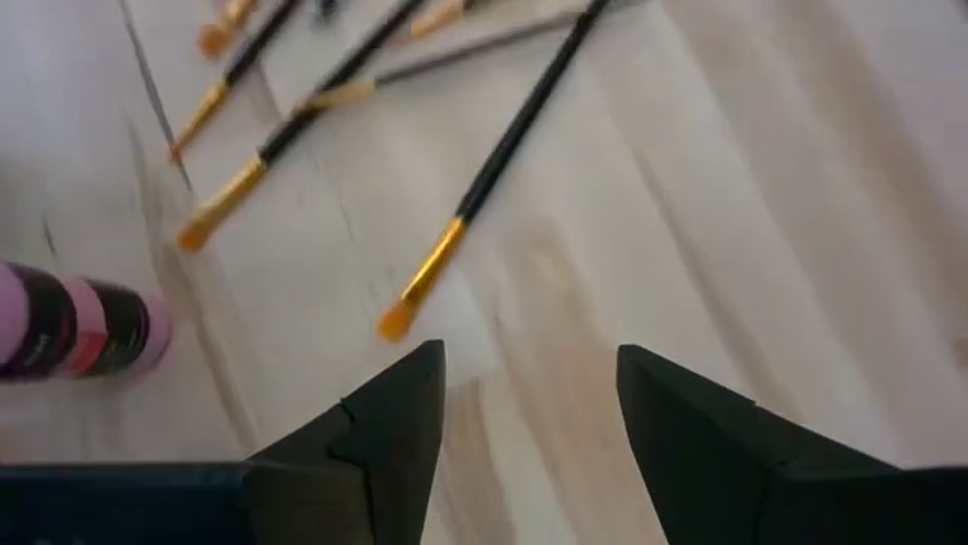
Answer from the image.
Q1. Before grasping the thin brush near (395, 324), does the gripper need to go left?
A1. Yes.

Q2. gripper pushed 140 mm where it points... still short of the thin brush near (395, 324)?
A2. No.

